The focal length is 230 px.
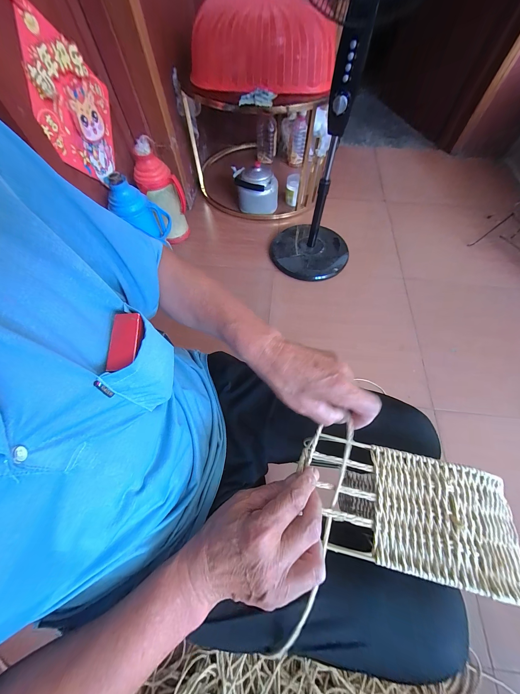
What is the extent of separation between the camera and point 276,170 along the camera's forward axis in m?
1.33

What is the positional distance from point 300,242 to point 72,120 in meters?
0.89

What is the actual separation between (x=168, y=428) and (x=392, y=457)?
0.27m

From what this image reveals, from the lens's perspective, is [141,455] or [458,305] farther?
[458,305]

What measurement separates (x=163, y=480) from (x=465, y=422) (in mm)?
967

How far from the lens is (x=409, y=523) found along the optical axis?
9.95 inches

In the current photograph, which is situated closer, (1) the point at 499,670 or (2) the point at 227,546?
(2) the point at 227,546

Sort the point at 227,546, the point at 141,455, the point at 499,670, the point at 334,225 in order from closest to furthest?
the point at 227,546
the point at 141,455
the point at 499,670
the point at 334,225

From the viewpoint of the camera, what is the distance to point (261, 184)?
109.6 cm

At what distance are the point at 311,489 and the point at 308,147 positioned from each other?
1350mm

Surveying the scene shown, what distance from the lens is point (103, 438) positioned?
212 millimetres

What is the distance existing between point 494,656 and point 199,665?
0.68m

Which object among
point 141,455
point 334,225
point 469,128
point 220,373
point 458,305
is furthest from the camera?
point 469,128

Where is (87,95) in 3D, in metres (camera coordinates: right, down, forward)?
(-0.528, -0.767, 0.714)

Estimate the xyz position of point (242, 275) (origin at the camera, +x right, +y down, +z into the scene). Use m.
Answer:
(-0.083, -0.325, 1.068)

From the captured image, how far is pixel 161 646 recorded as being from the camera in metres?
0.21

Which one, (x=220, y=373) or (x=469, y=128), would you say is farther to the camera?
(x=469, y=128)

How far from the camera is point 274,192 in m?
1.17

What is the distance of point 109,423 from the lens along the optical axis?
0.700 feet

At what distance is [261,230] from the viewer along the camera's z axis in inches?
49.30

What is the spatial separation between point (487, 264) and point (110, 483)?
1.63m

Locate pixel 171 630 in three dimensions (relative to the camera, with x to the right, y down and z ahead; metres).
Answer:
(-0.082, 0.261, 0.212)

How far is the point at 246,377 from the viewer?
38.7 centimetres
